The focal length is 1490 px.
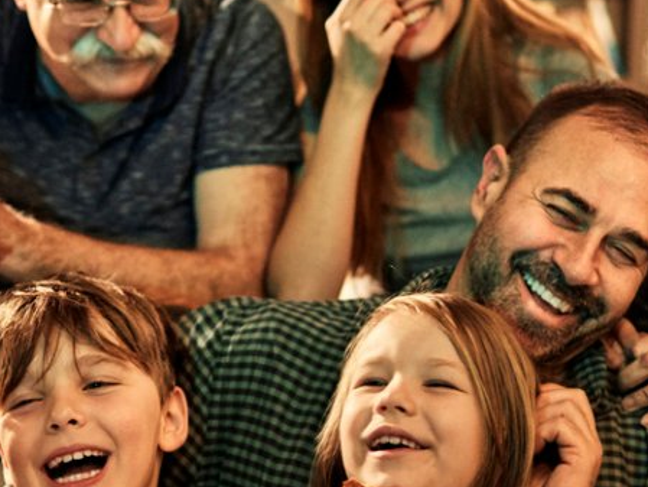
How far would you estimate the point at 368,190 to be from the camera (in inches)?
94.2

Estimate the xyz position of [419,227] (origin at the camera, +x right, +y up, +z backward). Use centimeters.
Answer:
(15, 3, -240)

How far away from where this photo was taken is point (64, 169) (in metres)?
2.24

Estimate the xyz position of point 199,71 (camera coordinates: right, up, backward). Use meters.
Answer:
(-0.19, 0.26, -2.27)

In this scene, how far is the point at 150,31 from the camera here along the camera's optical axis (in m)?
2.13

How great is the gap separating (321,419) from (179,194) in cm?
67

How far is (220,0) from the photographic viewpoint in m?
2.37

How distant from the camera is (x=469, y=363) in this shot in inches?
54.7

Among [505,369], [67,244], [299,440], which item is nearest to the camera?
[505,369]

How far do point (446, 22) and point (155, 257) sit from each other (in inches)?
24.9

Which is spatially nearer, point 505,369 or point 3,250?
point 505,369

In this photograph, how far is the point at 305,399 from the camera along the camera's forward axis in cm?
170

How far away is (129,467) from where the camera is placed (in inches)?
56.6

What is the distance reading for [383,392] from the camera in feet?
4.57

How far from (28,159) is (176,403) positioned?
0.79 meters

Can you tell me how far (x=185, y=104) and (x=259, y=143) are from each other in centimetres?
12

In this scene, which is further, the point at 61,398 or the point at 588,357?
the point at 588,357

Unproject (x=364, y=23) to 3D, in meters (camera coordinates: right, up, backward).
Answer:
(0.06, 0.33, -2.24)

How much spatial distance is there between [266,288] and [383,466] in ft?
3.12

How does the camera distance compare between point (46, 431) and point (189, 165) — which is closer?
point (46, 431)

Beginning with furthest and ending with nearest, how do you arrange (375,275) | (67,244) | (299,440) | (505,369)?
(375,275) → (67,244) → (299,440) → (505,369)

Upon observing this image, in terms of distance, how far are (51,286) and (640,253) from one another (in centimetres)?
64

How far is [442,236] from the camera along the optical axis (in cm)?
238
